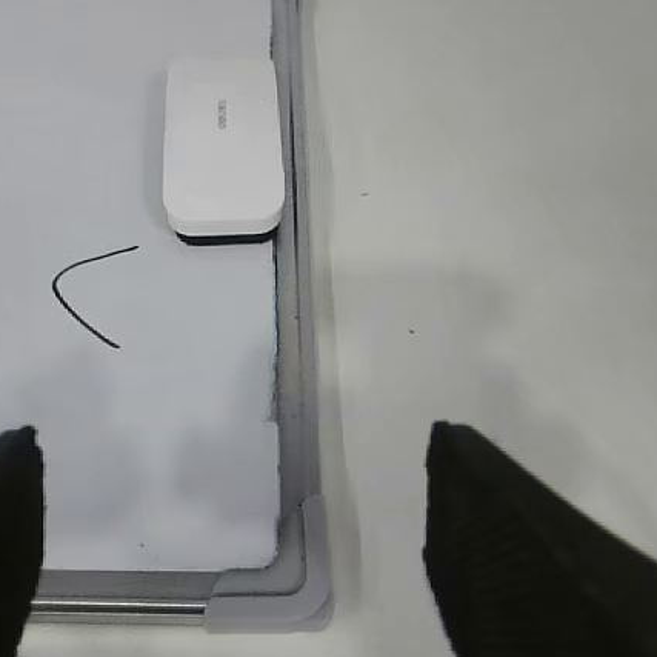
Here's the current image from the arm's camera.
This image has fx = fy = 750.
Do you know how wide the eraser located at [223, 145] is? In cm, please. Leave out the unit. 6.1
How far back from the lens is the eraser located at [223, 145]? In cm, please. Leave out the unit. 39.1
